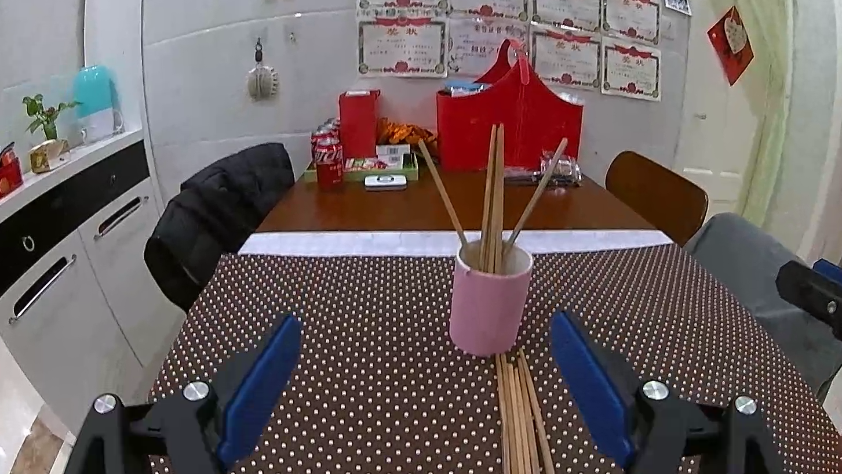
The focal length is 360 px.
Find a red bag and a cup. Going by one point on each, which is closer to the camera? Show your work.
Red bag: pixel (518, 101), depth ~ 88.8 cm
Cup: pixel (486, 313), depth ~ 34.8 cm
Depths: 34.8 < 88.8
Answer: cup
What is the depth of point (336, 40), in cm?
97.8
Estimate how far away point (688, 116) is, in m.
1.137
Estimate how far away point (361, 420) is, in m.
0.294
